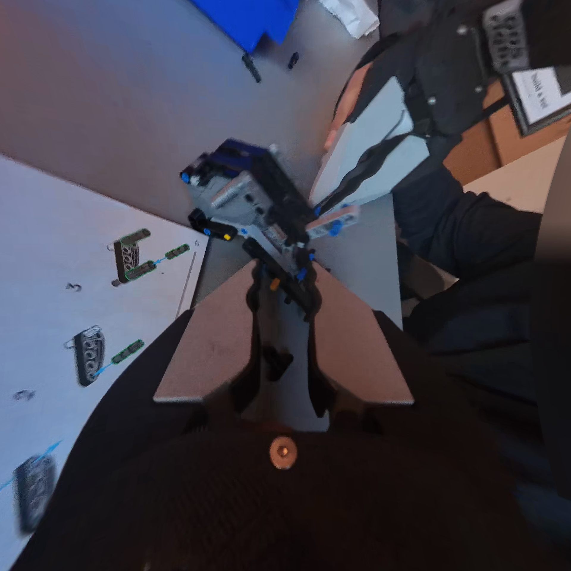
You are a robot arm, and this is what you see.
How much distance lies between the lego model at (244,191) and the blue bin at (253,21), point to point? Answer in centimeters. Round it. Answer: approx 20 cm
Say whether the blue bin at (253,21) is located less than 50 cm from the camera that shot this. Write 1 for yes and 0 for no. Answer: 1
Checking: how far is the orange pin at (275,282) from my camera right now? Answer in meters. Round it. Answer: Around 0.17 m.
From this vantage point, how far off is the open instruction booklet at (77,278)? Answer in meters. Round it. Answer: I'd say 0.12 m.
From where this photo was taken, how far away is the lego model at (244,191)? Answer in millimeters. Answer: I'd estimate 127 mm.
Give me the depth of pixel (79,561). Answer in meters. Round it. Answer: Close to 0.04 m.
